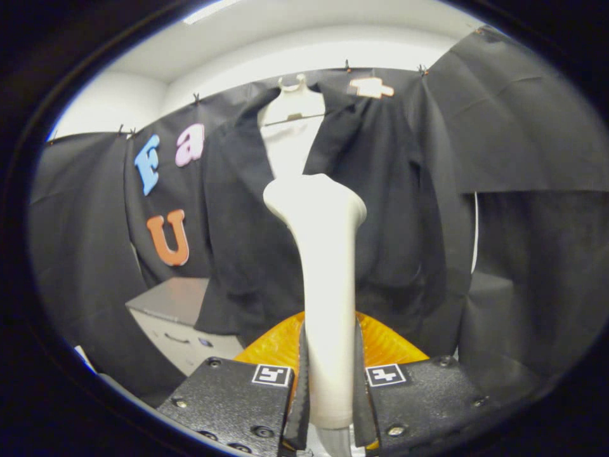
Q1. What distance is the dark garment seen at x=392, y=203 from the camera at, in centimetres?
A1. approx. 28.3 centimetres

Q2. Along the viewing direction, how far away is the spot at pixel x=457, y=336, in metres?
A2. approx. 0.653 metres

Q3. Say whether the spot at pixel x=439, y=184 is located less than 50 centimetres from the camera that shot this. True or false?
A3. false

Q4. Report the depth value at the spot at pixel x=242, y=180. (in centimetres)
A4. approx. 30.0 centimetres

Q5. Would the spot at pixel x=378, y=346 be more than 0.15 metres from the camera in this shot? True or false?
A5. false

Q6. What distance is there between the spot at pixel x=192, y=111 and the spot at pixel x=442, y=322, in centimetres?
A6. approx. 174.6 centimetres

